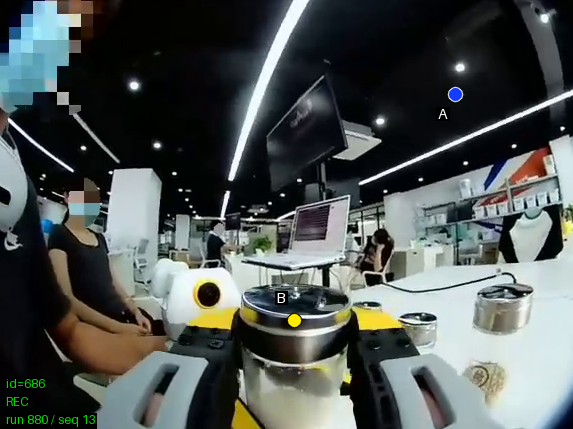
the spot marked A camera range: 2.01 m
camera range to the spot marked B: 0.08 m
